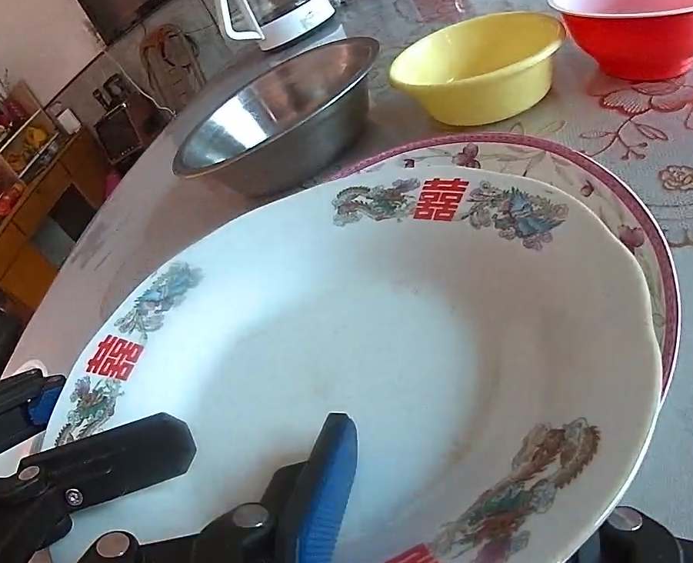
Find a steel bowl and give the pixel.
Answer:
(285,118)

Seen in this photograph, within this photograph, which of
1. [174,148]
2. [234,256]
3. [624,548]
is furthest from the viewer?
[174,148]

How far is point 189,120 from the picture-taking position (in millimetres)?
653

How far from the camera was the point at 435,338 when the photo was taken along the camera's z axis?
15.0 centimetres

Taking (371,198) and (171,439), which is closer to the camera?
(171,439)

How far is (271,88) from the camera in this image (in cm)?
37.6

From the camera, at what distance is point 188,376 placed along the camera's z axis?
178mm

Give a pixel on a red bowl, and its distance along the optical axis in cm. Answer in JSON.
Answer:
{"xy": [635, 24], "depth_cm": 19.1}

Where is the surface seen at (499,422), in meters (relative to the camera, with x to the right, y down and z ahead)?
(0.040, 0.038, 0.118)

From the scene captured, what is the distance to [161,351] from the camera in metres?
0.180

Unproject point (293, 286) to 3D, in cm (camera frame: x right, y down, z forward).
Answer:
(-2.2, 0.2, 19.1)

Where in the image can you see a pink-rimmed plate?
(523, 151)

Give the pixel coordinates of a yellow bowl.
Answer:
(477, 68)

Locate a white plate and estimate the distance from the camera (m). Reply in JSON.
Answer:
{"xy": [368, 347], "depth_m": 0.161}

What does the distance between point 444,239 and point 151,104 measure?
2.699 m

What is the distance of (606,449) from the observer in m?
0.076

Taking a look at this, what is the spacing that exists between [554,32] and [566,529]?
27.3 centimetres

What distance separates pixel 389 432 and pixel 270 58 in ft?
2.243

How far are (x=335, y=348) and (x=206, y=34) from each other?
238.3 centimetres

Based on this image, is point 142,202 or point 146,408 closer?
point 146,408

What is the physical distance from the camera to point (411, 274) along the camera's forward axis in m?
0.168

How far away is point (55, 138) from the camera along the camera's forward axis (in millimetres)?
2668
